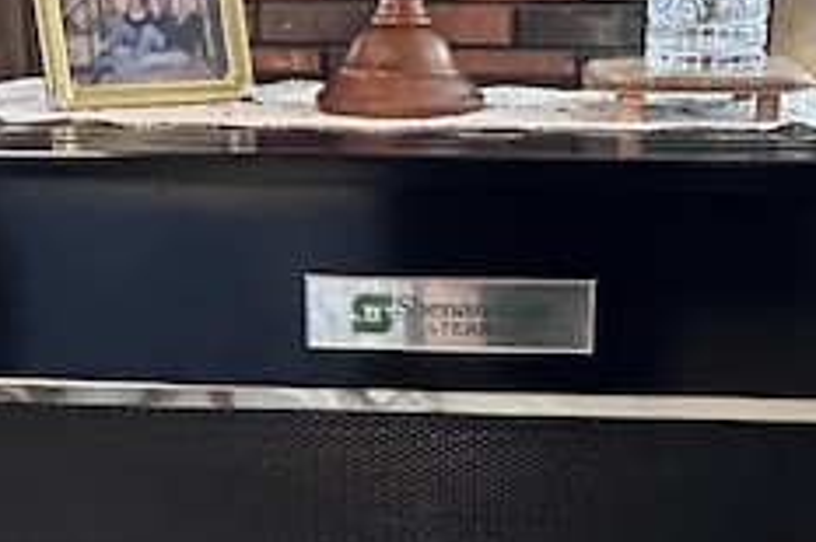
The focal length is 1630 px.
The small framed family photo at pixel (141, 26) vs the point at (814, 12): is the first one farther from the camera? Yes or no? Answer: no
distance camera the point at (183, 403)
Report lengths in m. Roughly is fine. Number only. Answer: 1.48
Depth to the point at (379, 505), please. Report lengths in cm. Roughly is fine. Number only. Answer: 150
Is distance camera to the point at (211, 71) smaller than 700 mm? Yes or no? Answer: no
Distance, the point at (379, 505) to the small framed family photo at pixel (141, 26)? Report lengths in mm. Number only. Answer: 555
